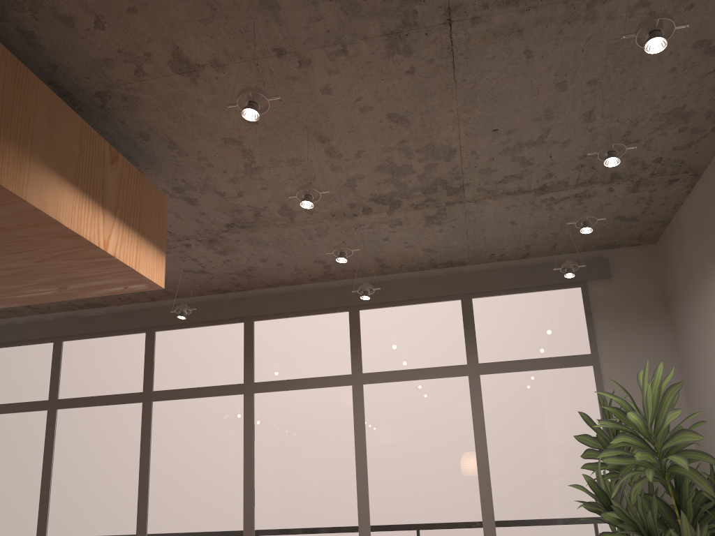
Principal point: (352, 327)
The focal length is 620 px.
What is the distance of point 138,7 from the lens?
8.31ft

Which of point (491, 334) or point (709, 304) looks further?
point (491, 334)

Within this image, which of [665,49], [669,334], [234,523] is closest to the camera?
[665,49]

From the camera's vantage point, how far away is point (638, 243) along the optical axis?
5223 mm

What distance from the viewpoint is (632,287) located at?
17.1 feet

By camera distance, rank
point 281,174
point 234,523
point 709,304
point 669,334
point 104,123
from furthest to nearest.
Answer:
point 234,523 → point 669,334 → point 709,304 → point 281,174 → point 104,123

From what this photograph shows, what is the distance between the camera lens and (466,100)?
3.23m

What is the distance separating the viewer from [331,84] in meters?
3.05

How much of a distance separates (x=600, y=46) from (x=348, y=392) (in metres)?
3.43

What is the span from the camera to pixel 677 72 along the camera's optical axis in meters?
3.09

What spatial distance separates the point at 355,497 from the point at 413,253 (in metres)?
2.12

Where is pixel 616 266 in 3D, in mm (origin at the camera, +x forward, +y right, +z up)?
(5277, 2254, 528)

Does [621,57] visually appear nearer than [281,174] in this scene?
Yes

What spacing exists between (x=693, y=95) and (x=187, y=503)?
16.0ft

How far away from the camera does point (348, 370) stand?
553 centimetres

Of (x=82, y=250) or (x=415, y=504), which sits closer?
(x=82, y=250)

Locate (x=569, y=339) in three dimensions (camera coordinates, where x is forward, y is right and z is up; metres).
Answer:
(5.19, 1.82, -0.10)

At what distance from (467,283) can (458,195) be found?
4.41 ft

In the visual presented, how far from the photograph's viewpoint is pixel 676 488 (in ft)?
12.4

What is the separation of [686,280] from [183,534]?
4.63 meters

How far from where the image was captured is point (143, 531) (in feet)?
18.1

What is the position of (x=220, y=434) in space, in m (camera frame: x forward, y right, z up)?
(5.62, -1.21, -0.97)

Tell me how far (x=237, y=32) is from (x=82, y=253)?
127cm
